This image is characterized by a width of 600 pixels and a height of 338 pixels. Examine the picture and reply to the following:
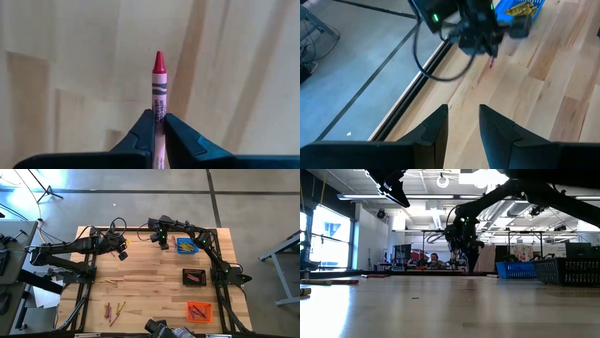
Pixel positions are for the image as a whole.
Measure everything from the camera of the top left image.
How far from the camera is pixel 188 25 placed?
108 millimetres

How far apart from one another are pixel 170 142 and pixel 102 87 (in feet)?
0.22

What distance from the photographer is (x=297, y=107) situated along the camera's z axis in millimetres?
109

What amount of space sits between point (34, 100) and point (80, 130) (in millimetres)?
46

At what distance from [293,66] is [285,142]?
51 millimetres

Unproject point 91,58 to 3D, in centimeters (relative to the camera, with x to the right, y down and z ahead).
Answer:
(-4.1, -1.8, 12.5)

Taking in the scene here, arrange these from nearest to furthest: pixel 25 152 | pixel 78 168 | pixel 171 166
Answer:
1. pixel 78 168
2. pixel 171 166
3. pixel 25 152

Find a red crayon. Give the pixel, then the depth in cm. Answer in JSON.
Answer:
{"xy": [158, 94], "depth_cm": 9.8}

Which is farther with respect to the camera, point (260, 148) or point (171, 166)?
point (260, 148)

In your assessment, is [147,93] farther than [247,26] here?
Yes

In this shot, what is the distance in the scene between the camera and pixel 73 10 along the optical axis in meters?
0.12

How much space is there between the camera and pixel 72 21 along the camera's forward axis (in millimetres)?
120

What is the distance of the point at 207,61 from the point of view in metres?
0.11

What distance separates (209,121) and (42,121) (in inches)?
5.43

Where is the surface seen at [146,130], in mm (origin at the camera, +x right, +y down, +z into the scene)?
(-2, 20, 77)

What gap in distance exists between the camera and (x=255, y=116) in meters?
0.12

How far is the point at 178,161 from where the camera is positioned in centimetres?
7.4

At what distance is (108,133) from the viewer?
0.14 m
